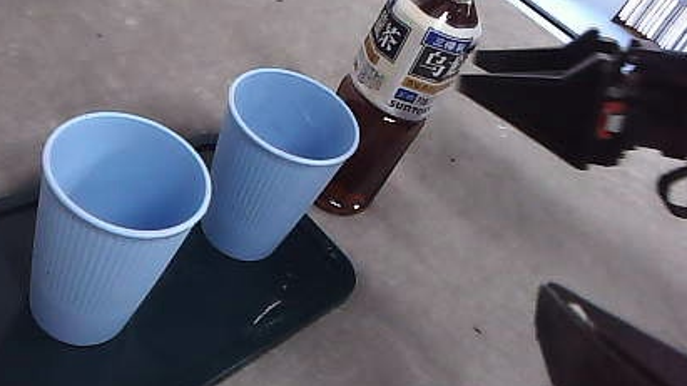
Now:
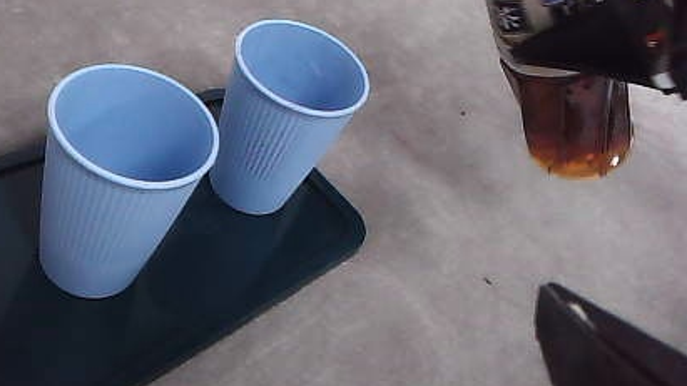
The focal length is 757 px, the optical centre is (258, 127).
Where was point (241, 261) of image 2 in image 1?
[231, 308]
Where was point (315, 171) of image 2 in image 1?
[306, 217]
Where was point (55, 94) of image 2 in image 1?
[50, 143]
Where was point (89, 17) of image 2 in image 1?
[84, 61]
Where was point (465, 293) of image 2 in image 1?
[454, 342]
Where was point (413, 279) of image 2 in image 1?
[403, 328]
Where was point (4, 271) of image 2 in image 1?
out of view
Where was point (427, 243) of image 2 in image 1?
[416, 291]
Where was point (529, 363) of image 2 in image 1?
out of view
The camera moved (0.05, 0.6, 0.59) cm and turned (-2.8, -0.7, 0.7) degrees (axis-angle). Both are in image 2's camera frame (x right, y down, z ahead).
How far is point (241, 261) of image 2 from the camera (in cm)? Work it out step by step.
In image 1: (231, 308)
Lens distortion: small
Without the rotation = (231, 308) rotated by (2.8, 0.7, -0.7) degrees = (242, 270)
Parallax in y = 270 - 261 = 9 px, too small to triangulate
Estimated depth ≈ 46.8 cm
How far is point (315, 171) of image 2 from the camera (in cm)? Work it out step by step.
In image 1: (306, 217)
Lens distortion: small
Without the rotation = (306, 217) rotated by (2.8, 0.7, -0.7) degrees = (316, 179)
Parallax in y = 179 - 171 = 8 px, too small to triangulate
Estimated depth ≈ 54.4 cm
